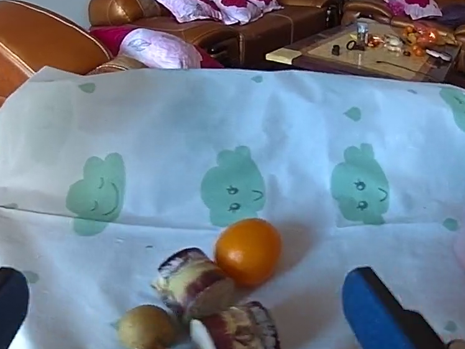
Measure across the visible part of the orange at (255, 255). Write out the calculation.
True size: about 3.5 cm
Endpoints: (225, 229), (274, 271)
Size in the image = sqrt((274 - 225)^2 + (271 - 229)^2) = 65 px
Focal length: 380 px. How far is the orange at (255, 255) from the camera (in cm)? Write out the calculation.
Distance = focal length * true size / size in the image = 380 * 3.5 / 65 = 20.5 cm
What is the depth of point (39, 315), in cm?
18.1
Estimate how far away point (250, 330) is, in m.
0.146
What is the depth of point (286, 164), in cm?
26.6
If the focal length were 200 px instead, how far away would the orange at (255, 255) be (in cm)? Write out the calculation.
Distance = focal length * true size / size in the image = 200 * 3.5 / 65 = 10.8 cm
